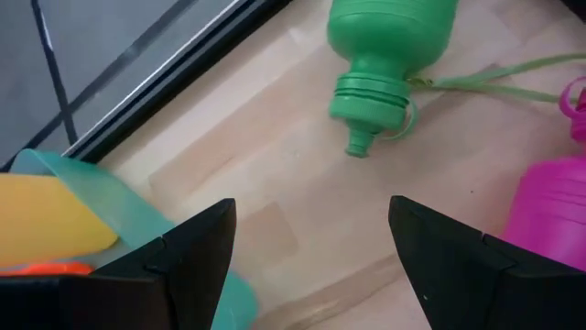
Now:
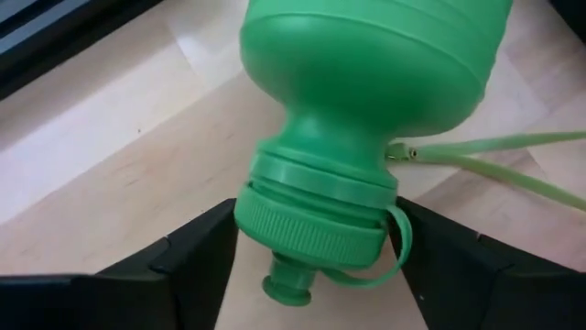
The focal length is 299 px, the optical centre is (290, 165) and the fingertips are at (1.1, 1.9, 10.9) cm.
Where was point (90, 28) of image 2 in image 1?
[240, 35]
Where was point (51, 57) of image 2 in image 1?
[219, 54]
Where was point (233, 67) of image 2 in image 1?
[320, 40]
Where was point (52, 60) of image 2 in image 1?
[220, 55]
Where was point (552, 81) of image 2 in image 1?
[525, 23]
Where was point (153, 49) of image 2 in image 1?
[275, 38]
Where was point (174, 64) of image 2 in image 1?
[287, 44]
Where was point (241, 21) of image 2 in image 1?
[327, 20]
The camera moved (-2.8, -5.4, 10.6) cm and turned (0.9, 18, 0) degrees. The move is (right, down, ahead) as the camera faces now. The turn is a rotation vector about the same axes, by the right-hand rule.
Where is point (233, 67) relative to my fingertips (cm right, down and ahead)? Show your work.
Match in image 1: (320, 40)
Lens distortion: small
Without the rotation = (320, 40) rotated by (-0.9, -18, 0) degrees = (225, 43)
Parallax in y = 43 - 67 = -24 px
Pixels from centre = 43 - 165 = -122 px
Depth = (focal length * move down - pixels from centre * move ahead) / parallax = (299 * (-5.4) - (-122) * 10.6) / (-24) = (-1614.6 - (-1293.2)) / (-24) = -321.4 / (-24) = 13.4 cm
Right of the camera = (x - centre x) * depth / focal length = (233 - 290) * 13.4 / 299 = -2.6 cm
Down from the camera = (y - centre y) * depth / focal length = (67 - 165) * 13.4 / 299 = -4.4 cm
From the fingertips = (right, down, depth) - fingertips = (-2.6, -4.4, 13.4) - (1.1, 1.9, 10.9) = (-3.7, -6.3, 2.5) cm
Would the fingertips close on that exact spot? no
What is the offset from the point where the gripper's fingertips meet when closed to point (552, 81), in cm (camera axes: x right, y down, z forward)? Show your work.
Match in image 1: (525, 23)
Lens distortion: small
Without the rotation = (525, 23) rotated by (-0.9, -18, 0) degrees = (399, 51)
Parallax in x = 399 - 552 = -153 px
Pixels from centre = 399 - 290 = 109 px
Depth = (focal length * move right - pixels from centre * move ahead) / parallax = (299 * (-2.8) - 109 * 10.6) / (-153) = (-837.2 - 1155.4) / (-153) = -1992.6 / (-153) = 13.0 cm
Right of the camera = (x - centre x) * depth / focal length = (552 - 290) * 13.0 / 299 = 11.4 cm
Down from the camera = (y - centre y) * depth / focal length = (81 - 165) * 13.0 / 299 = -3.7 cm
From the fingertips = (right, down, depth) - fingertips = (11.4, -3.7, 13.0) - (1.1, 1.9, 10.9) = (10.3, -5.6, 2.1) cm
Would the fingertips close on that exact spot? no
